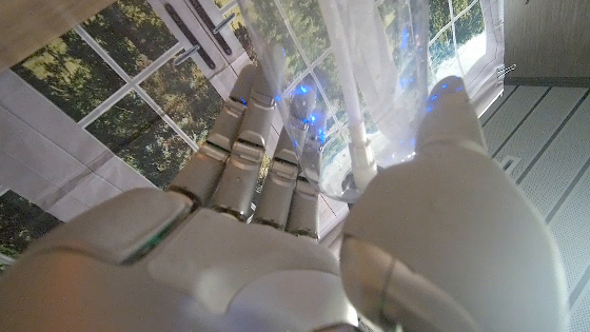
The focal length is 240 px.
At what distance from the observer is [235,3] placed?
0.507m

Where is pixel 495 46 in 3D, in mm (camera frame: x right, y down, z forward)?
(773, -424, 886)

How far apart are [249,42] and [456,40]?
2.399 feet

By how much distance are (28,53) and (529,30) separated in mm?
2390

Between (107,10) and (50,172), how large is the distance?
29.8cm

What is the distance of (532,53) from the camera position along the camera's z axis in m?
1.592

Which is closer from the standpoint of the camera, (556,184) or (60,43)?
(60,43)

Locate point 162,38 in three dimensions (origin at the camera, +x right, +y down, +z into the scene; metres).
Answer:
(-0.257, -0.230, 0.472)

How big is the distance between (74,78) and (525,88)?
2.526 meters

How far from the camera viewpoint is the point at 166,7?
1.506 feet

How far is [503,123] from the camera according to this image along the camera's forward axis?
164.7 cm

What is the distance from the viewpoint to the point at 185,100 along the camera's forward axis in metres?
0.521

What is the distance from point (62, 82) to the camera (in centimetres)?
43.1

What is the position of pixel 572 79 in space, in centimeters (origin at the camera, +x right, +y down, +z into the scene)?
(183.8, -52.9, 150.6)

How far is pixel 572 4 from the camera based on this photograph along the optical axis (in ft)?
4.322

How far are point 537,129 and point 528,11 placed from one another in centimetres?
70.5

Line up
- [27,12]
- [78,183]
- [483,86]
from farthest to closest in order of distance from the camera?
[483,86] → [78,183] → [27,12]

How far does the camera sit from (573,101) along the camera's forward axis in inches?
57.60

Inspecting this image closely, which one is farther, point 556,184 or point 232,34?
point 556,184

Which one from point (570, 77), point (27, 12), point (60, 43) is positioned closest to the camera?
point (27, 12)

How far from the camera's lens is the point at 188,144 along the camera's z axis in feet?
1.807

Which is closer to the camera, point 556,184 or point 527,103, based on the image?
point 556,184

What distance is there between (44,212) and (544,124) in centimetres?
236.0
